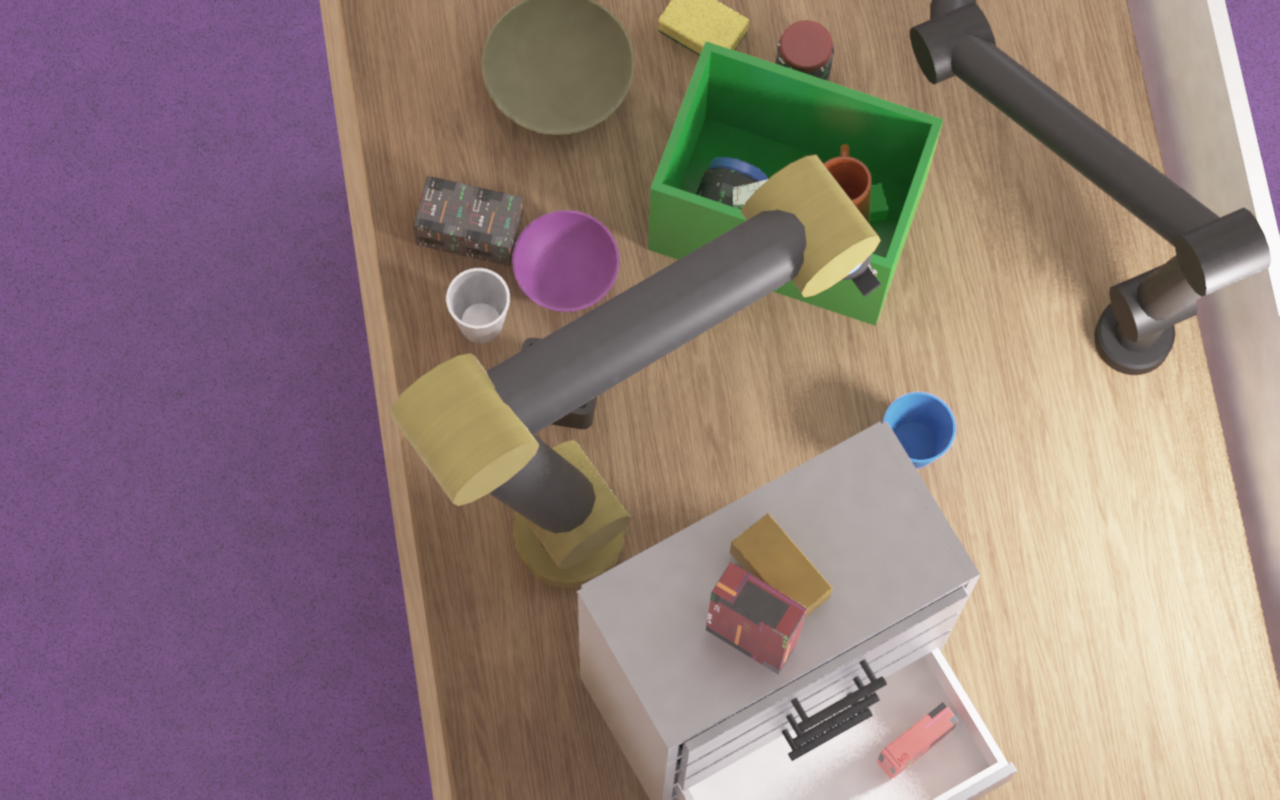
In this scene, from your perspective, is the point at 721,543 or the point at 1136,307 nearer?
the point at 721,543

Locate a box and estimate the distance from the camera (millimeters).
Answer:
(755,617), 3106 millimeters

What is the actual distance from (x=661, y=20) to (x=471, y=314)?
0.450m

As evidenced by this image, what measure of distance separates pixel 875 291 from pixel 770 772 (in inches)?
23.43

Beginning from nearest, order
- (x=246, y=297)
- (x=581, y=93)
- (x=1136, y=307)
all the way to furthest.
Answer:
(x=1136, y=307)
(x=581, y=93)
(x=246, y=297)

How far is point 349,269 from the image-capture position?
482.5cm

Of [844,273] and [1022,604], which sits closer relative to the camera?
[844,273]

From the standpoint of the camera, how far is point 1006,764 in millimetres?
3551

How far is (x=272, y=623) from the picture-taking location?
4666mm

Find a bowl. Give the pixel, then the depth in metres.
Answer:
(558, 65), 3.959 metres

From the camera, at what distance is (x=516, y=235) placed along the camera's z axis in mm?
3872

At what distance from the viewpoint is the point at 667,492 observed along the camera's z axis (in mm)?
3807

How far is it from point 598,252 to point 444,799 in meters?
0.777

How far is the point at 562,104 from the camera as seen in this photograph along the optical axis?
3944mm

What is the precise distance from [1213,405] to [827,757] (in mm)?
680

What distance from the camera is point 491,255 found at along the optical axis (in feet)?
12.666

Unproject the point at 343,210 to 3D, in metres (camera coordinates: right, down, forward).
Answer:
(-0.462, -0.295, 4.852)

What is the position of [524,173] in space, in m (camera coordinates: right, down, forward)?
(-0.145, -0.285, 3.922)

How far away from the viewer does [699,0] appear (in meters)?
3.953
